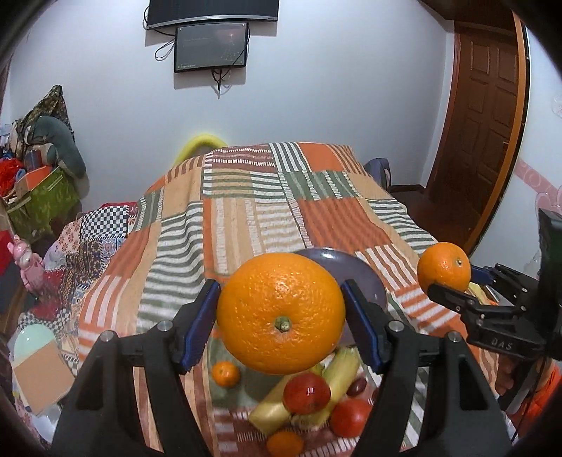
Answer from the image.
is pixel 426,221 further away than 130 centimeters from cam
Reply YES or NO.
YES.
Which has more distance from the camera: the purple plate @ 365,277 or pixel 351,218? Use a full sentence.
In this photo, of pixel 351,218 and the purple plate @ 365,277, the more distant one is pixel 351,218.
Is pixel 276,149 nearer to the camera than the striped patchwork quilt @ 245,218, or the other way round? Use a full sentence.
Checking the striped patchwork quilt @ 245,218 against pixel 276,149, the one with less depth is the striped patchwork quilt @ 245,218.
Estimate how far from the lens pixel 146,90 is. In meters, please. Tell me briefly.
Measured from the camera, pixel 146,90 is 0.862 meters away.
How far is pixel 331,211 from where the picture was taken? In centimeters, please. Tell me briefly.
In camera coordinates, pixel 331,211 has a depth of 49.6 centimeters.
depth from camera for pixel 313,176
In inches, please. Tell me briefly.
Pixel 313,176 has a depth from the camera of 23.2 inches.
